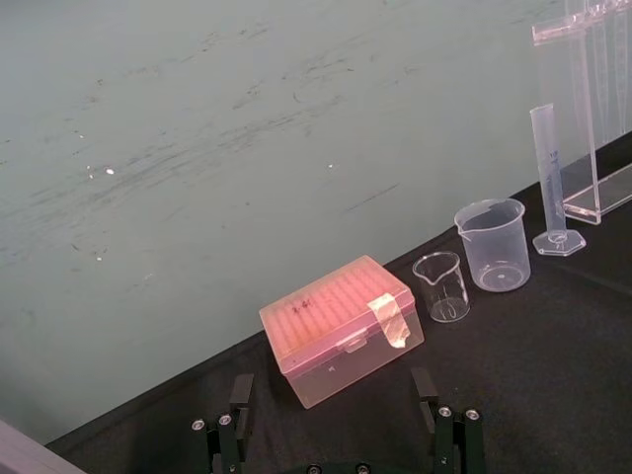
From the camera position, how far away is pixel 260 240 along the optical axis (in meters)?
0.663

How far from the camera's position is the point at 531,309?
30.5cm

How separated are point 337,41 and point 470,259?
42.1cm

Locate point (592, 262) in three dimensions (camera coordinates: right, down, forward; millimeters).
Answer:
(222, 20, 316)

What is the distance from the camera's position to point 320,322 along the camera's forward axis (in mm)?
335

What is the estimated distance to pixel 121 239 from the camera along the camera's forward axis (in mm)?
600

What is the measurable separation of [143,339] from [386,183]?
19.61 inches

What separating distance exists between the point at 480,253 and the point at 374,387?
0.145m

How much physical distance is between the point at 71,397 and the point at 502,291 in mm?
701

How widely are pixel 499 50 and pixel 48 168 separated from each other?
2.456 ft

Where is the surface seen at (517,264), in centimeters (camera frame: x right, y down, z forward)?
(16.6, 2.3, 32.6)

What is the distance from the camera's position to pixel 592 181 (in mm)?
347

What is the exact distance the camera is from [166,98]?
55.9cm

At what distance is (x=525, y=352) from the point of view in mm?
274

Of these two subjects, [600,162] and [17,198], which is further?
[17,198]

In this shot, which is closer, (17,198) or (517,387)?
(517,387)

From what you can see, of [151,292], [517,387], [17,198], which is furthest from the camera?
[151,292]

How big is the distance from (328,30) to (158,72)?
258mm

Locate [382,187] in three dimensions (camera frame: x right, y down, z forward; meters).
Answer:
(0.112, -0.089, 0.698)

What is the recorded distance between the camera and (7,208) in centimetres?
54.8

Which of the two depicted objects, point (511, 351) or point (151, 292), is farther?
point (151, 292)

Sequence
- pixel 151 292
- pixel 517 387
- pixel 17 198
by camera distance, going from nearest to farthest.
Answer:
pixel 517 387
pixel 17 198
pixel 151 292

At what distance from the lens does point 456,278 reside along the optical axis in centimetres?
32.2
